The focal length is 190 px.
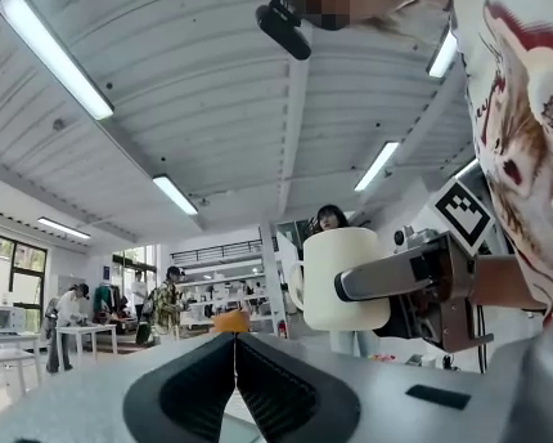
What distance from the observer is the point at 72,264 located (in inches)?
124.89

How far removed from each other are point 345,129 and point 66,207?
480.3cm

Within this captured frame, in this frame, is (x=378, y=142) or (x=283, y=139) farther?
(x=378, y=142)

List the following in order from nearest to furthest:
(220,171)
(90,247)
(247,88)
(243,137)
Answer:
(247,88) < (243,137) < (220,171) < (90,247)

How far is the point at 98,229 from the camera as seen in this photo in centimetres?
314.5

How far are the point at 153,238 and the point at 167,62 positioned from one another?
401.5 cm

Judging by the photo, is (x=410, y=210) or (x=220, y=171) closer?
(x=220, y=171)

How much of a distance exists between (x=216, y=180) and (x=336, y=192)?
2.765 metres

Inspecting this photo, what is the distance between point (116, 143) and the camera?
5.086 feet

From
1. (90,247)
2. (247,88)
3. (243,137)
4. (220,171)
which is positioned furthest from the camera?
(90,247)

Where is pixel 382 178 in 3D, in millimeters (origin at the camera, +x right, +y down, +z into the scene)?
(2007, -819, 3580)

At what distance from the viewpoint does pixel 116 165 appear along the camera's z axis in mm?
2091

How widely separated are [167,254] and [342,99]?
179.48 inches

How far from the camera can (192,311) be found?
136.53 inches

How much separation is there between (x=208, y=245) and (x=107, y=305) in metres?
3.465

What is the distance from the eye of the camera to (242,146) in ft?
8.432

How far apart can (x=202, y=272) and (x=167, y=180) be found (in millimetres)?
2326

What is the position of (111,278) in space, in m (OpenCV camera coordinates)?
(-4.292, 1.473, 3.813)

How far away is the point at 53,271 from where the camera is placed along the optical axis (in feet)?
8.464

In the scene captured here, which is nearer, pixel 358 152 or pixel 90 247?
pixel 358 152

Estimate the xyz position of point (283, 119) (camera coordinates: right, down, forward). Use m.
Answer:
(0.120, -1.254, 2.303)

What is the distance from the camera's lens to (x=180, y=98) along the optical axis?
1.656m

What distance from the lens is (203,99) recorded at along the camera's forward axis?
1765 millimetres
